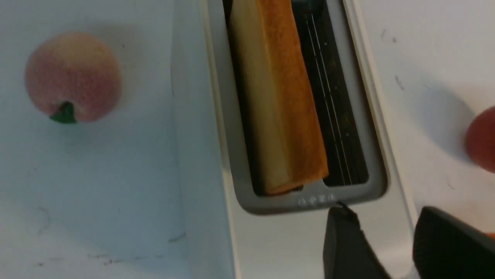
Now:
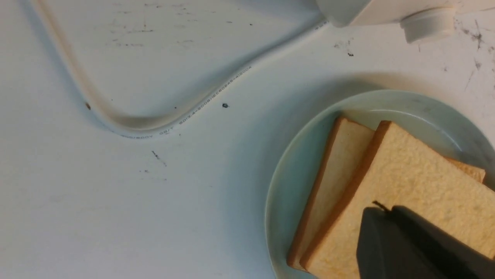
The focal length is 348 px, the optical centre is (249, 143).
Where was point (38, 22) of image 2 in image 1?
out of view
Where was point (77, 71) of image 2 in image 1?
out of view
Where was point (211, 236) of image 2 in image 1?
out of view
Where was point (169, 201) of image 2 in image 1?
out of view
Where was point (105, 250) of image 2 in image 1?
out of view
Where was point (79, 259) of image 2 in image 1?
out of view
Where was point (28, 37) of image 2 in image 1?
out of view
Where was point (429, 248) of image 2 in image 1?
on the gripper
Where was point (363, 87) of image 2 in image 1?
out of view
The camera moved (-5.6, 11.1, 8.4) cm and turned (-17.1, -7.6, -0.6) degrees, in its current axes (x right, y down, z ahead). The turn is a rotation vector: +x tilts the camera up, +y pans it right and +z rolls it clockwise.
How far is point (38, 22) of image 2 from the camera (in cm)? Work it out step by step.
Same point in image 1: out of view, so can't triangulate
Depth by eye: about 24.4 cm
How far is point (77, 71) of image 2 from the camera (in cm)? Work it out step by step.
Same point in image 1: out of view, so can't triangulate
Depth by eye: about 24.7 cm
